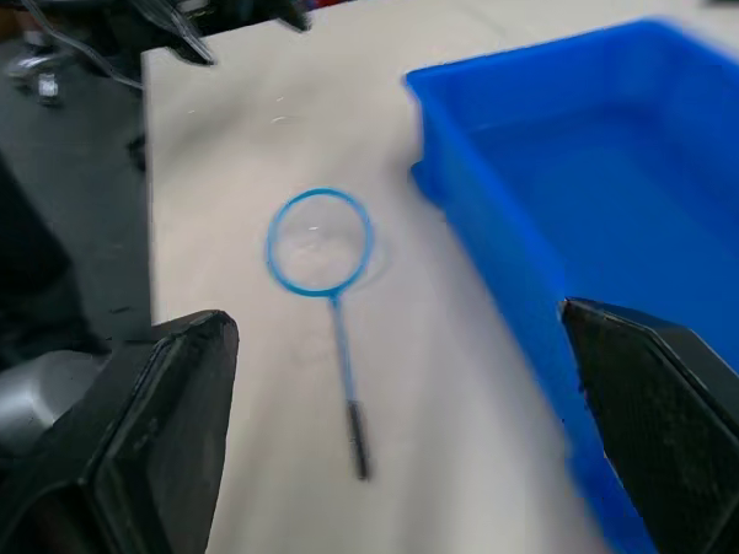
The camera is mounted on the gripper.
Looking through the camera, pixel (310, 319) is about 28.6 cm away.
Taking depth into account, pixel (310, 319) and pixel (365, 453) are 8.7 cm apart.
Comparing pixel (205, 125) with pixel (365, 453), the object at greater depth is pixel (205, 125).
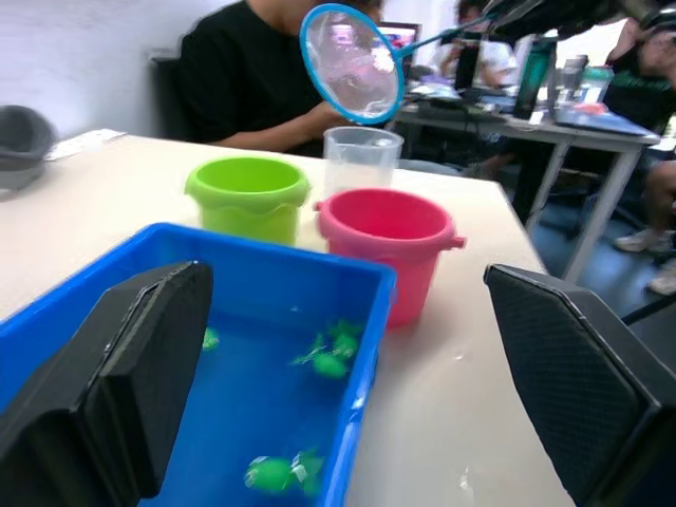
Looking through the camera, pixel (592, 361) is about 6.1 cm away.
Taking depth into account, pixel (281, 210) and pixel (29, 318) are 19.9 cm apart.
Comparing pixel (217, 133) with pixel (43, 320), the object at greater depth is pixel (217, 133).
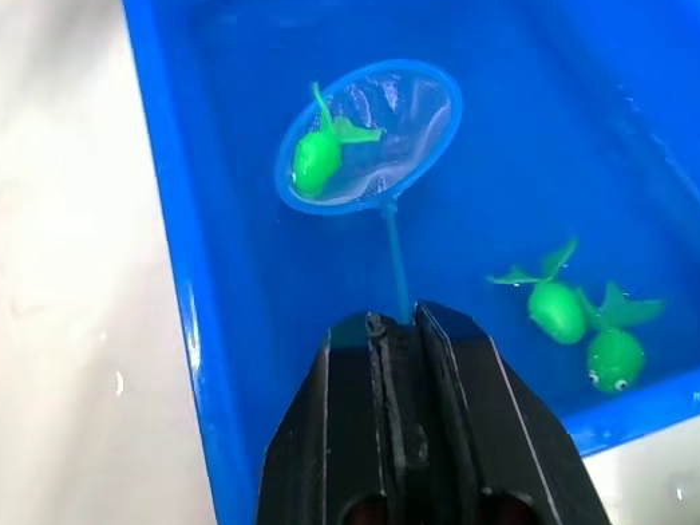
Looking through the camera, pixel (28, 490) is about 21.4 cm away.
Taking depth into account, pixel (28, 490) and pixel (147, 91) are 16.8 cm apart.
Comparing pixel (138, 477) with pixel (411, 482), the object at greater depth is pixel (138, 477).
